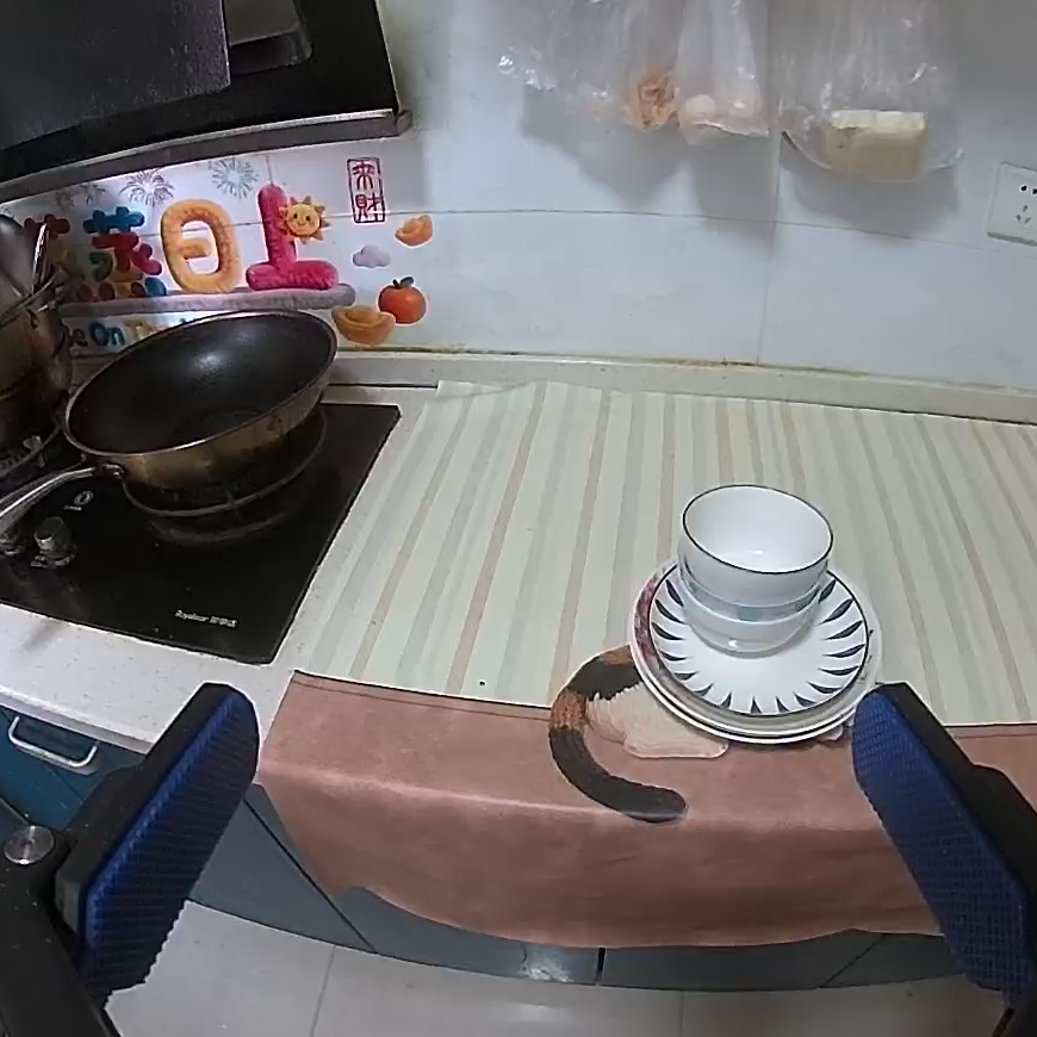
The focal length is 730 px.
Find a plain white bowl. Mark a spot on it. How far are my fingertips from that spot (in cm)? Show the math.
Where the fingertips would meet: at (550, 664), depth ≈ 13.1 cm
Plain white bowl: at (755, 545), depth ≈ 55.7 cm
Ahead = object depth − fingertip depth = 55.7 − 13.1 = 42.6 cm
Right of the fingertips ≈ 16.0 cm
Down from the fingertips ≈ 2.1 cm
Total distance = √(ahead² + right² + down²) = √(42.6² + 16.0² + 2.1²) = 45.6 cm
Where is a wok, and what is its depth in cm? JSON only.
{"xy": [191, 404], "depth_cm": 77.6}
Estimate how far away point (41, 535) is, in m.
0.643
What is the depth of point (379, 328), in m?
0.915
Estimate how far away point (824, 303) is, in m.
0.814
